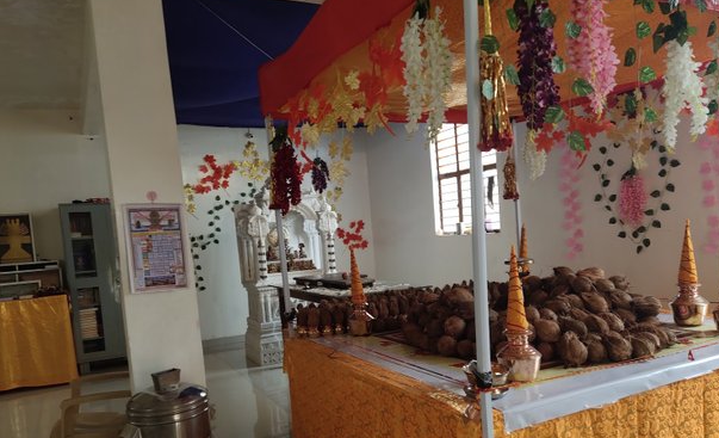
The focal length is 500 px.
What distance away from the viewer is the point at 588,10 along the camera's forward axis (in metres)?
1.58

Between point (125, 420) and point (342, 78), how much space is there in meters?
2.16

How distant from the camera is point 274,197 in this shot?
319 centimetres

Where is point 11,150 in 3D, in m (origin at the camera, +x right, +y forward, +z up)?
(-4.16, 5.91, 0.81)

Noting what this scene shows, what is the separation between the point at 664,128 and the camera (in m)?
1.85

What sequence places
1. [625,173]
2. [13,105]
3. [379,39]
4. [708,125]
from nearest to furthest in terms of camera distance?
[379,39], [708,125], [625,173], [13,105]

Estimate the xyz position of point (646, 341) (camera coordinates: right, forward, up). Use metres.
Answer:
(1.12, 1.95, -0.48)

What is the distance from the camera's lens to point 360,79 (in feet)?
8.14

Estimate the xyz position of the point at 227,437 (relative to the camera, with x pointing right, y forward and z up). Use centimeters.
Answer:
(-95, 358, -157)

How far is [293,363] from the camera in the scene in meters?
2.89

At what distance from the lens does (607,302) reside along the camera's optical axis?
232 centimetres

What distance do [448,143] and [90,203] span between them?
4636mm

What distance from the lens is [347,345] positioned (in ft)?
8.29

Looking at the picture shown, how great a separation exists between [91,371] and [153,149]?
13.9 ft

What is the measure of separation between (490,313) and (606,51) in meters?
1.12

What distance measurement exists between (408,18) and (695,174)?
3.03m

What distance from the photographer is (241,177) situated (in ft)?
24.4

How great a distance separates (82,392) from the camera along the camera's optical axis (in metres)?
5.09

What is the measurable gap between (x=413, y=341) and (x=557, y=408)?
861 millimetres

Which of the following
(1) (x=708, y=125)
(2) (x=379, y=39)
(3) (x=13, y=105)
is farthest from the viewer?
(3) (x=13, y=105)

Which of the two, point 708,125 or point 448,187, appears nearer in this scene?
point 708,125

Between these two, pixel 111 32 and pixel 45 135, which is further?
pixel 45 135
